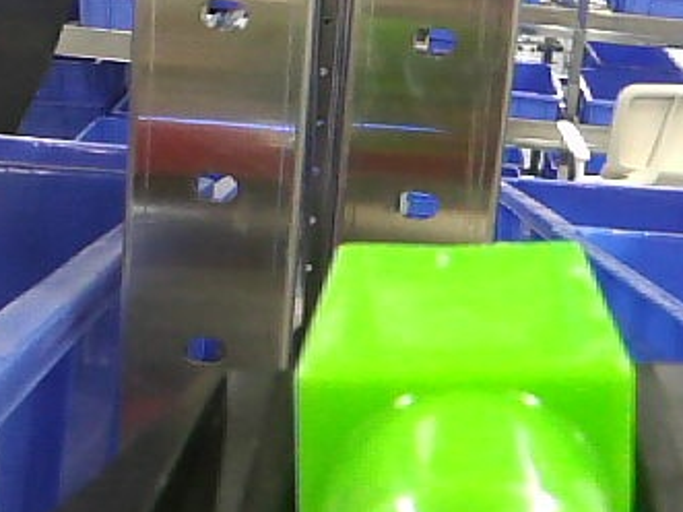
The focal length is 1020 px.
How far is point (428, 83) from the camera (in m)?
0.290
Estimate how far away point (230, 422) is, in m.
0.106
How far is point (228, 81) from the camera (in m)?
0.279
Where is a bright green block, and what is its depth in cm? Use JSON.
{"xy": [465, 374], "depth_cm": 9.3}
